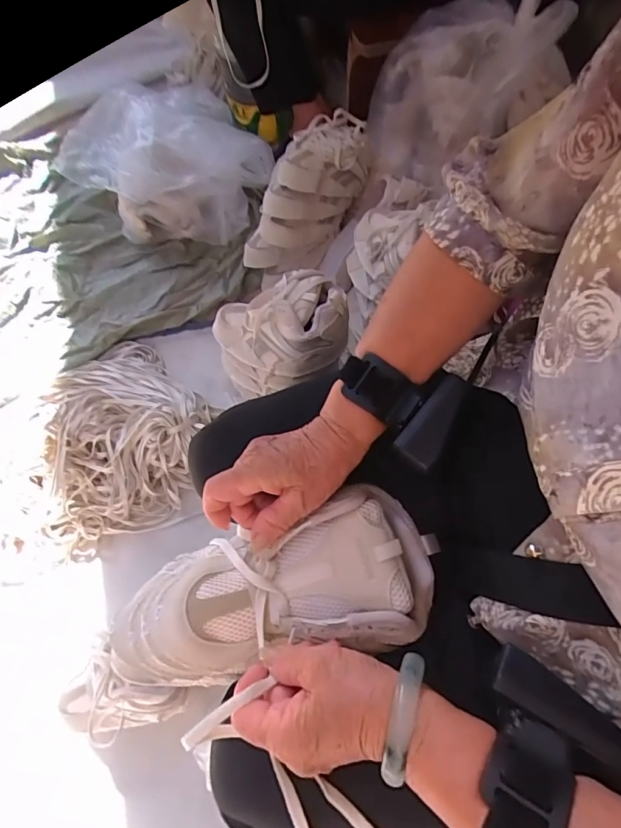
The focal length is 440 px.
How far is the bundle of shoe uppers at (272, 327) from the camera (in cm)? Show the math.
Endpoints: (221, 359), (347, 303)
Physical size ≈ 19.6 cm
Size in the image = √((347 − 221)² + (359 − 303)²) = 138 px
Distance from the camera = focal length × physical size ÷ size in the image = 440 × 19.6 ÷ 138 = 62.5 cm
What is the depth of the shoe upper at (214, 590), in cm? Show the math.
Endpoints: (108, 631), (429, 561)
Physical size ≈ 26.3 cm
Size in the image = √((429 − 108)² + (631 − 561)²) = 329 px
Distance from the camera = focal length × physical size ÷ size in the image = 440 × 26.3 ÷ 329 = 35.2 cm
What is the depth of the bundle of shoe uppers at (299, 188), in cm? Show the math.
Endpoints: (361, 122), (262, 289)
Physical size ≈ 35.6 cm
Size in the image = √((361 − 262)² + (289 − 122)²) = 194 px
Distance from the camera = focal length × physical size ÷ size in the image = 440 × 35.6 ÷ 194 = 80.7 cm
